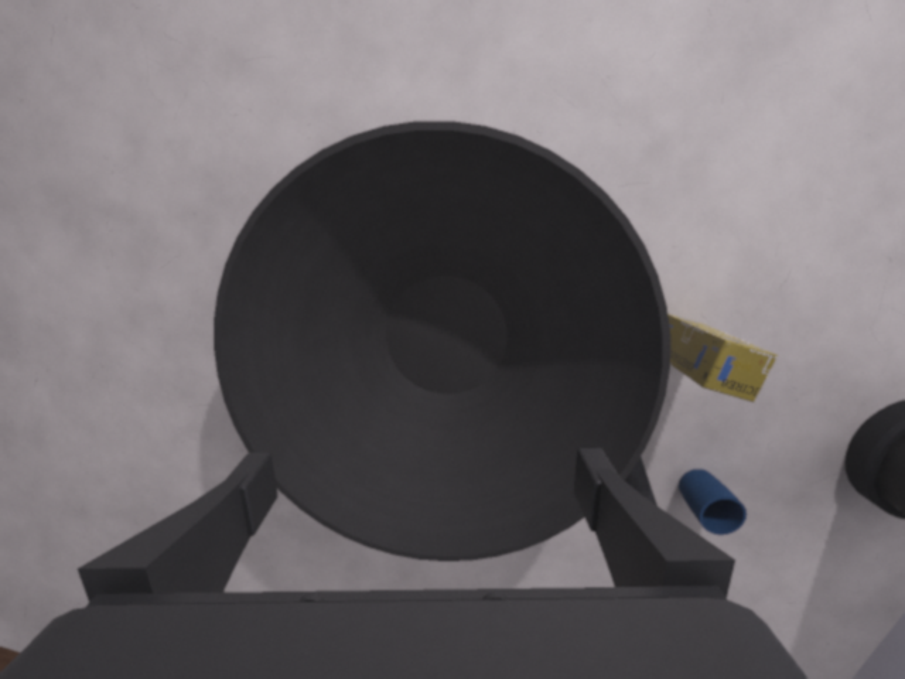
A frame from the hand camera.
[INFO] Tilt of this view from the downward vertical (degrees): 15
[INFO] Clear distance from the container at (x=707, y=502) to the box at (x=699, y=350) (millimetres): 88
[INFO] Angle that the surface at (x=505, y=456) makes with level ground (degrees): 43
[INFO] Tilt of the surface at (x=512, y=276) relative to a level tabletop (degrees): 40
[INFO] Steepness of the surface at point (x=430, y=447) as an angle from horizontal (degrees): 42
